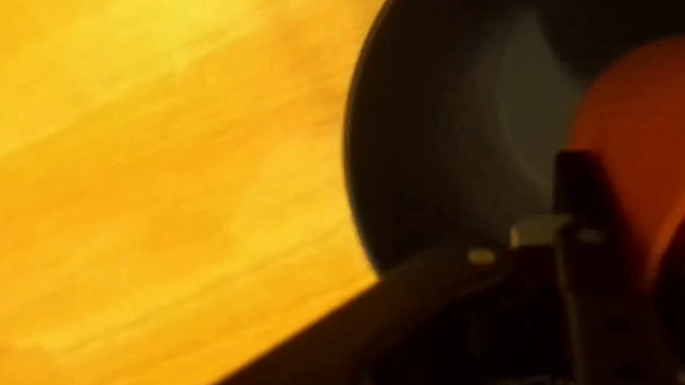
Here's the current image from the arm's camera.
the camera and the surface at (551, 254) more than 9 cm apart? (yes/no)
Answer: Yes.
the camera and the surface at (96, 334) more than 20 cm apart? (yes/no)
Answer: Yes.
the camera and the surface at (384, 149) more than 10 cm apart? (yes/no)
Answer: Yes.
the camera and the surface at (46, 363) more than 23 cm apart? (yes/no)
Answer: Yes.
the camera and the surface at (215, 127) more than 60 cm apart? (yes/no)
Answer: No.
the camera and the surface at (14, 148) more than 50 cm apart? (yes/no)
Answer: No.
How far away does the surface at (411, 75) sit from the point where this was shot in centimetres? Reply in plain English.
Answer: Around 24.1 cm.
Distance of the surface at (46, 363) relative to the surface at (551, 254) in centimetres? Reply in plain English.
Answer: 32.7 cm
